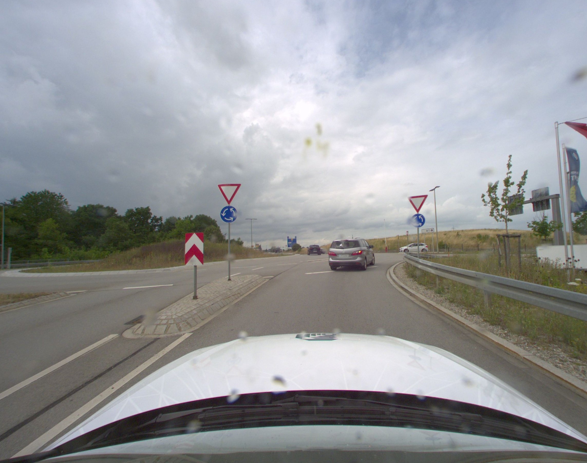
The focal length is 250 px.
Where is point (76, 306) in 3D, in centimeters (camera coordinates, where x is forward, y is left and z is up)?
(651, 527, -183)

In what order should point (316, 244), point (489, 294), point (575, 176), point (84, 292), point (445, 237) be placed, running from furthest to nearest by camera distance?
point (445, 237) → point (316, 244) → point (575, 176) → point (84, 292) → point (489, 294)

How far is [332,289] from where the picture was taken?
7405mm

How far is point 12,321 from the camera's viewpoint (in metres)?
5.38

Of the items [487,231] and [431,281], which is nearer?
[431,281]

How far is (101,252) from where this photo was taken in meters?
47.8

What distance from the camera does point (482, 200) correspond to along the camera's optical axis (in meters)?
10.4

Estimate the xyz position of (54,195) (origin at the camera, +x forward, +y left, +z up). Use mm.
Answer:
(57664, 50428, 7392)

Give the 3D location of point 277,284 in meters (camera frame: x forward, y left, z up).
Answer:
(8.58, 0.48, -1.80)

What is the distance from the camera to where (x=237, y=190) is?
8.80m

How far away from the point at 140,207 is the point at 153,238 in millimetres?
15406

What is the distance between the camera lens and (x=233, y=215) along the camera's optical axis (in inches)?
343

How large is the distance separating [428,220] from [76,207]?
78.7m

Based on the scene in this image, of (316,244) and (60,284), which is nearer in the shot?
(60,284)

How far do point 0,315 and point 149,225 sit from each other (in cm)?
7242

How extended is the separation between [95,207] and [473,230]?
307 ft

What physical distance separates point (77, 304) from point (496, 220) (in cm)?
1529

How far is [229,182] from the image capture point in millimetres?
9010

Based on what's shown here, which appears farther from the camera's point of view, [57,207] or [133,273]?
[57,207]

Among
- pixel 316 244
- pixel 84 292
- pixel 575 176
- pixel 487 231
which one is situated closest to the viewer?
pixel 84 292

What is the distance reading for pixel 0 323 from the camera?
5306 millimetres

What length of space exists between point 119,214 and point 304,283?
74.6 metres

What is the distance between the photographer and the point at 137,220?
68497mm
